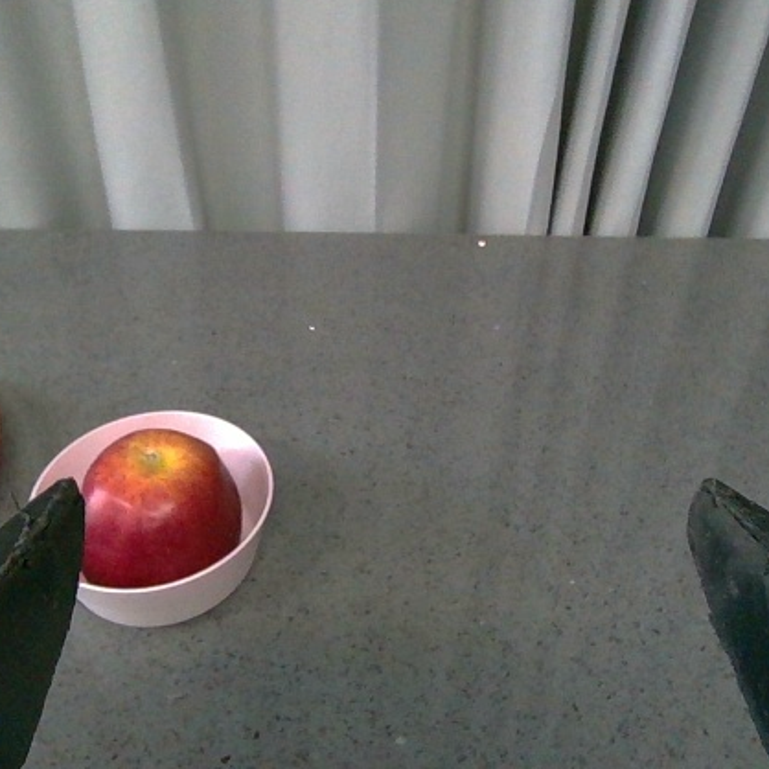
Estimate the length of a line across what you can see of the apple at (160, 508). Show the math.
True span ~ 7.1 cm
Edges: (159, 429), (162, 581)
Span in pixels = sqrt((162 - 159)**2 + (581 - 429)**2) = 152 px
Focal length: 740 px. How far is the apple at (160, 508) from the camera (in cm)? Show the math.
Depth = focal length * true span / span in pixels = 740 * 7.1 / 152 = 34.6 cm
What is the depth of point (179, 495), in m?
0.328
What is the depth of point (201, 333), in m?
0.572
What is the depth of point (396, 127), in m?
0.667
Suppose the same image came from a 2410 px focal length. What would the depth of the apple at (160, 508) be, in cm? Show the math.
Depth = focal length * true span / span in pixels = 2410 * 7.1 / 152 = 112.6 cm
